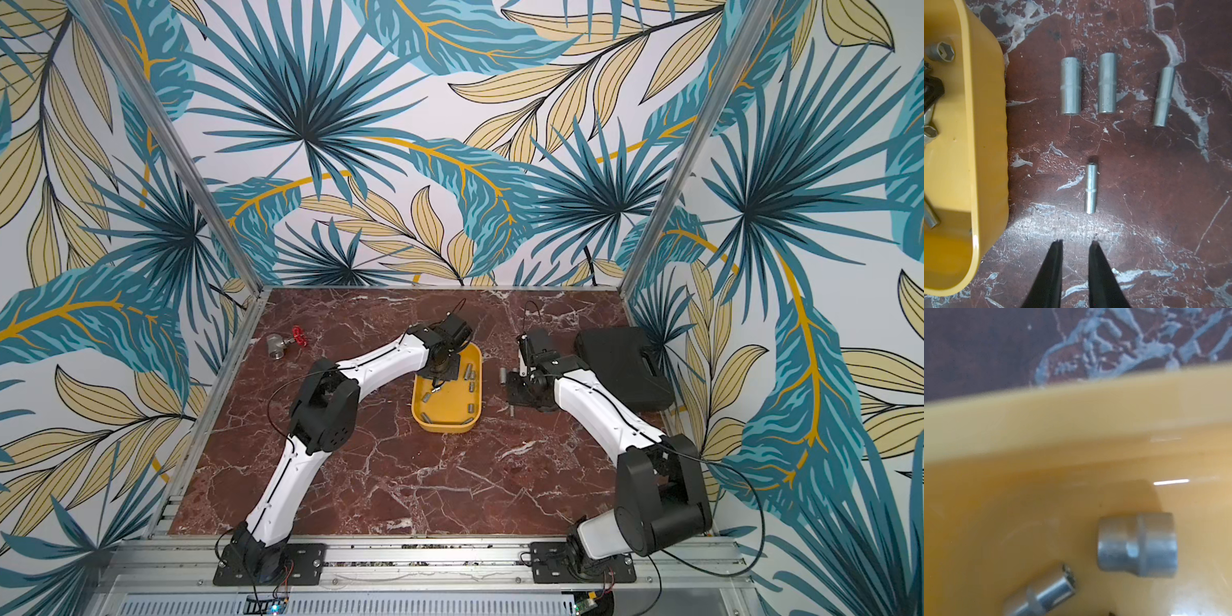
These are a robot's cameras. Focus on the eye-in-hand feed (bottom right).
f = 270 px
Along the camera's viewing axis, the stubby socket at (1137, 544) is 0.08 m out.
